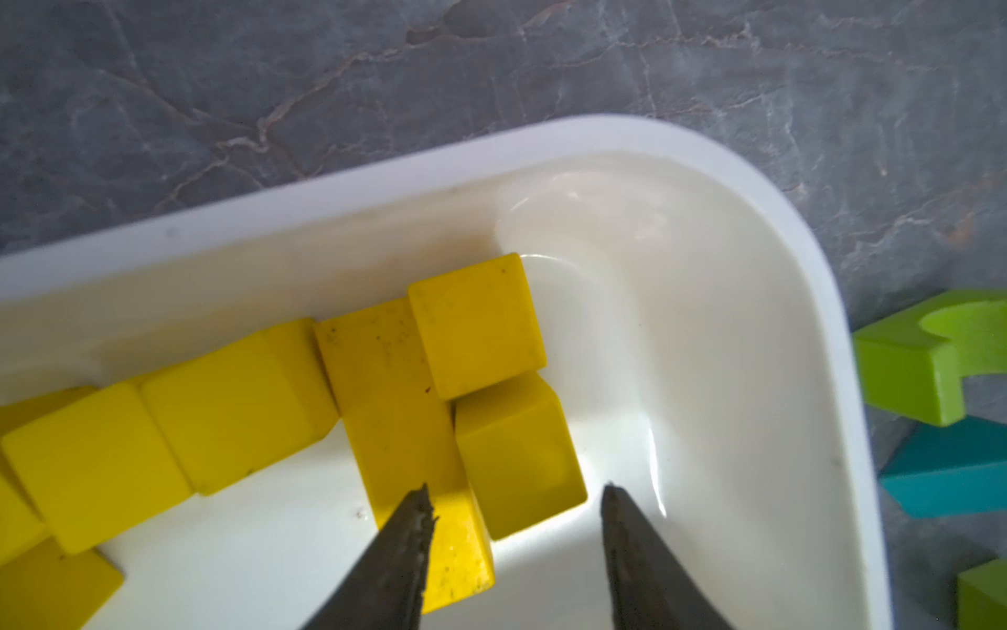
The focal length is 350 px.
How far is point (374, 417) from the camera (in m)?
0.104
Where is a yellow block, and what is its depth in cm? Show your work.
Pixel: (473, 307)
Endpoints: (423, 343), (534, 310)
Size in the image = √((534 - 423)² + (343 - 310)²) = 116 px
True size ≈ 3.1 cm
Distance from the camera = focal length · true size / size in the image = 350 · 3.1 / 116 = 9.4 cm
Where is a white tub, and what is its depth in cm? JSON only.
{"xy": [645, 355], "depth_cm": 13.3}
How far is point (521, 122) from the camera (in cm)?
12.1
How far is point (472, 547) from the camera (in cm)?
11.1
